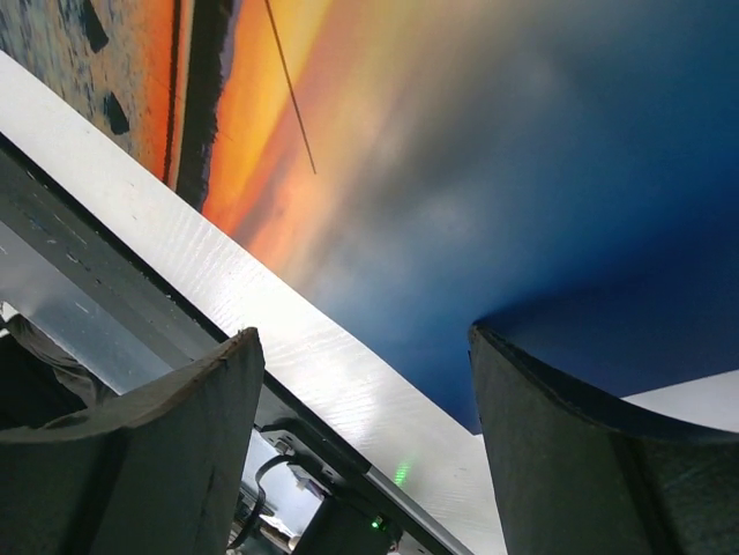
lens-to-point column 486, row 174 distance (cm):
12
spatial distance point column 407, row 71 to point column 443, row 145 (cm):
2
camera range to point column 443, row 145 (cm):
12
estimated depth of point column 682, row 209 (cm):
9
